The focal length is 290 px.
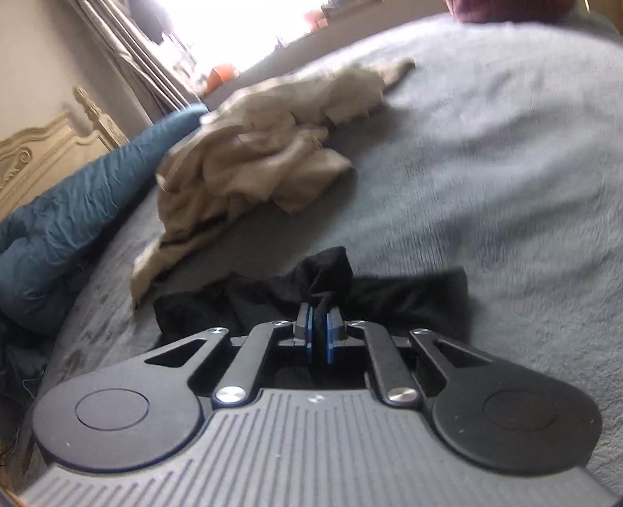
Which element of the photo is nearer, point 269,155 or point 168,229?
point 269,155

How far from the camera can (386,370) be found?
0.211 ft

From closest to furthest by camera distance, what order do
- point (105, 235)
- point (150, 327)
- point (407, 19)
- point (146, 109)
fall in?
point (150, 327) → point (105, 235) → point (407, 19) → point (146, 109)

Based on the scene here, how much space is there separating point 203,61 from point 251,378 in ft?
8.220

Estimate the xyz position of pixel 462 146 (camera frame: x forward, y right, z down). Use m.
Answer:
(0.222, 0.129, -0.083)

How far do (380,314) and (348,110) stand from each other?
0.969 ft

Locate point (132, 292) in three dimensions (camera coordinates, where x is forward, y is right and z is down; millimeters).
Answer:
(351, -262, 74)

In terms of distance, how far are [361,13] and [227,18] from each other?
1.178m

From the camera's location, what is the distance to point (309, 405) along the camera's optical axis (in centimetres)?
5.5

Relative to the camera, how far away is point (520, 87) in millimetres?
230

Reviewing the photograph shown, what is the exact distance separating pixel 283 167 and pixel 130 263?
0.434 metres

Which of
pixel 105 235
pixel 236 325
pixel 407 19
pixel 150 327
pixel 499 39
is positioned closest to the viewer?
pixel 236 325

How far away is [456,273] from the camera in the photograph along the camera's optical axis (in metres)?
0.142

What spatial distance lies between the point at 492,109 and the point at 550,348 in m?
0.237

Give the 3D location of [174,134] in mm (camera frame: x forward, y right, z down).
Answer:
(1028, -574, -433)

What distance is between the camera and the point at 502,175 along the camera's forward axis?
0.177m

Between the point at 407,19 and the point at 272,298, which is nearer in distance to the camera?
the point at 272,298

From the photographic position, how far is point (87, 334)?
0.430 m

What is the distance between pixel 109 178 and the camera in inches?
31.83

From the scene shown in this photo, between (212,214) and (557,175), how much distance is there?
1.154 ft

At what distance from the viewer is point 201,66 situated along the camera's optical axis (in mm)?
1858

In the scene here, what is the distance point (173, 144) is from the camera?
3.350ft

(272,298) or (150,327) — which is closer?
(272,298)
